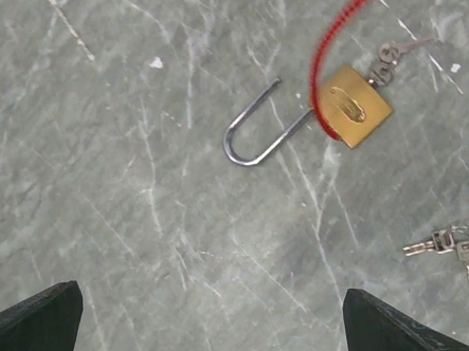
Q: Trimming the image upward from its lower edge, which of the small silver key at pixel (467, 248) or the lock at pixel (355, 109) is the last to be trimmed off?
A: The lock
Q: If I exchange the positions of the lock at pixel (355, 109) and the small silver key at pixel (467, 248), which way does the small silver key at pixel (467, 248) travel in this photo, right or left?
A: Left
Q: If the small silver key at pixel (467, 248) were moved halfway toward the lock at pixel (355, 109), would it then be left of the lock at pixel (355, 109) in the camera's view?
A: No
